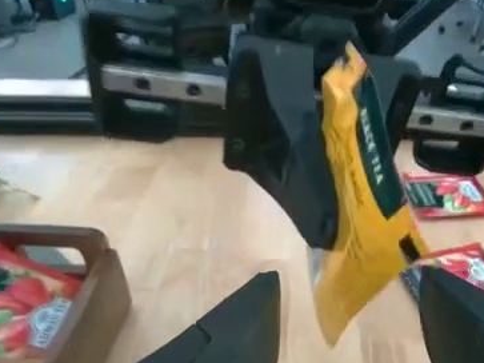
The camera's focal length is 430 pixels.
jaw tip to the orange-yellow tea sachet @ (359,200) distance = 2 centimetres.
